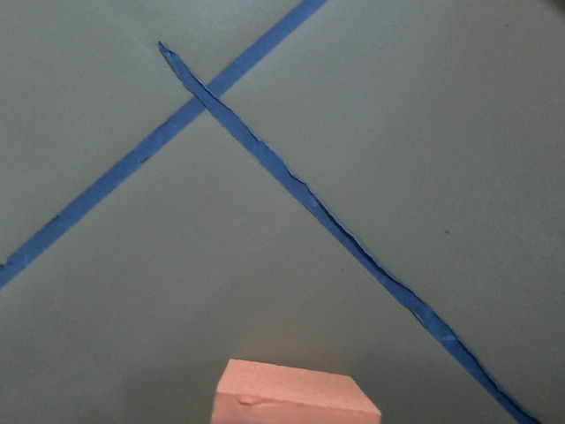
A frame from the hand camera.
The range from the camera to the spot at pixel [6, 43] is 22 cm.
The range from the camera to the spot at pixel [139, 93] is 22 cm.
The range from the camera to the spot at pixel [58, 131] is 22 cm.
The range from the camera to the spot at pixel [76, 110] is 22 cm.
